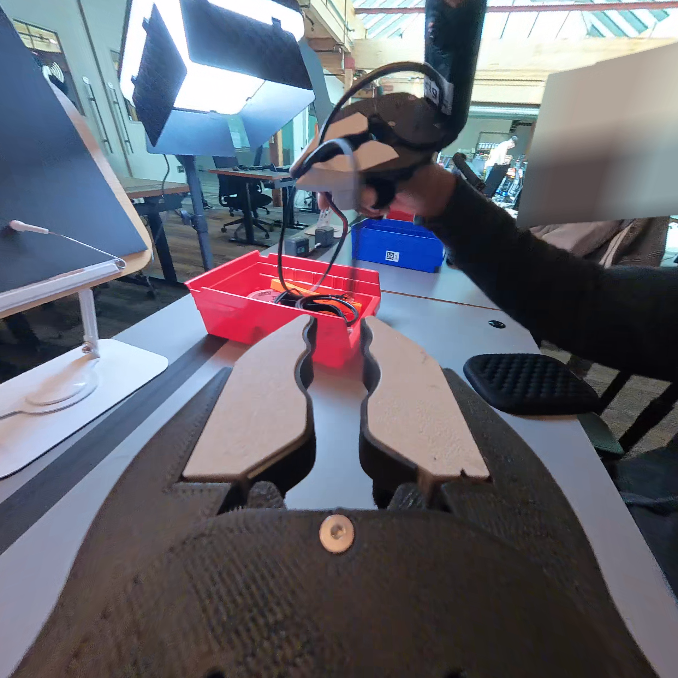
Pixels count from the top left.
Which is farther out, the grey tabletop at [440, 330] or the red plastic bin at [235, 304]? grey tabletop
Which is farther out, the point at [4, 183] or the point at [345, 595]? point at [4, 183]
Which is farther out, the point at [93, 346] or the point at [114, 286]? point at [114, 286]
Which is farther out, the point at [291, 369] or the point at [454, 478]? point at [291, 369]
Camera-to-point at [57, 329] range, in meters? 1.709
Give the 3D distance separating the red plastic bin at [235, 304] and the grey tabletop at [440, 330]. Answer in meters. 0.404
